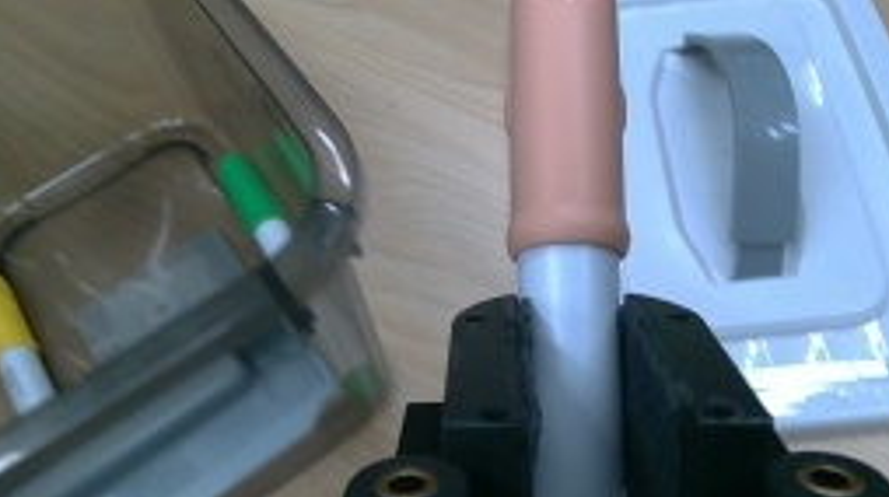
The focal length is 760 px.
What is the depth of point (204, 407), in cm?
17.9
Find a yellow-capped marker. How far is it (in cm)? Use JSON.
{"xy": [1, 344], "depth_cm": 29.6}
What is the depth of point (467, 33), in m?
0.379
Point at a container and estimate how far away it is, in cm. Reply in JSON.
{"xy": [187, 393], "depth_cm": 17.4}
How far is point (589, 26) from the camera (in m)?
0.119
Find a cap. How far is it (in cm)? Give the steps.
Position in the image: (568, 110)
Opposite edges: (509, 106), (624, 106)
Apparent span = 624 - 509 = 115 px
Actual span ≈ 1.8 cm
Depth = focal length · actual span / apparent span = 760 · 1.8 / 115 = 11.9 cm
